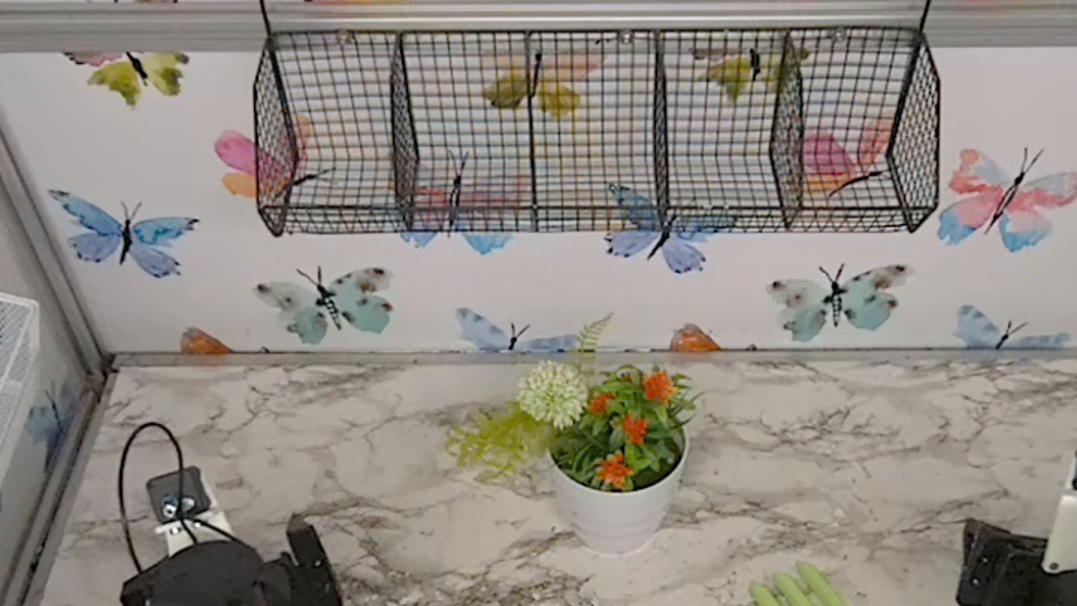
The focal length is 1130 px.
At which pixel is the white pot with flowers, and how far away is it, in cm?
(611, 439), 97.2 cm
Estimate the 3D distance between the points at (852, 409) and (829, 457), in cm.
7.8
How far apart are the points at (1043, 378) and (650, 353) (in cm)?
42.6
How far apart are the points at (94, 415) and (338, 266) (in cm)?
32.0
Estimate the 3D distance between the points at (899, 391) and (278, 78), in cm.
70.2
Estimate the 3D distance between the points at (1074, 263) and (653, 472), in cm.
53.0
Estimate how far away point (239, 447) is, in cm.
116.6
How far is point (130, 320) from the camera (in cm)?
124.2
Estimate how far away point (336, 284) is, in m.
1.200
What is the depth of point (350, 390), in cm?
121.3
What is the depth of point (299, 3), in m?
0.956
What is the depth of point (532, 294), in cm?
121.3
